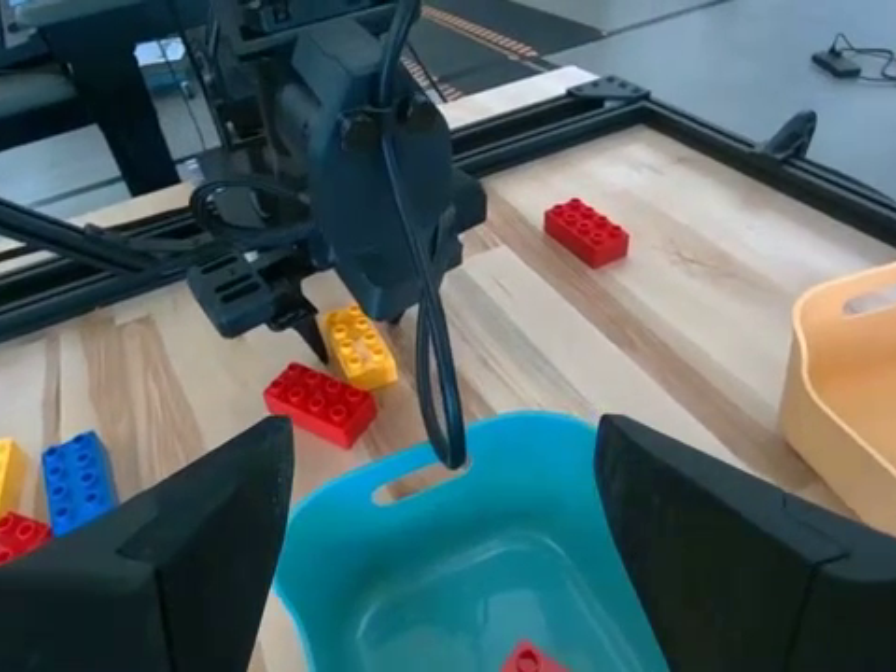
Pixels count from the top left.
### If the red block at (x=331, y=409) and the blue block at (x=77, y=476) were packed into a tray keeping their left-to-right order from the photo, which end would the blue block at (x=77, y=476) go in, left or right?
Left.

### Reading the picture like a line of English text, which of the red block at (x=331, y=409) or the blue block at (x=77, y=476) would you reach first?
The blue block.

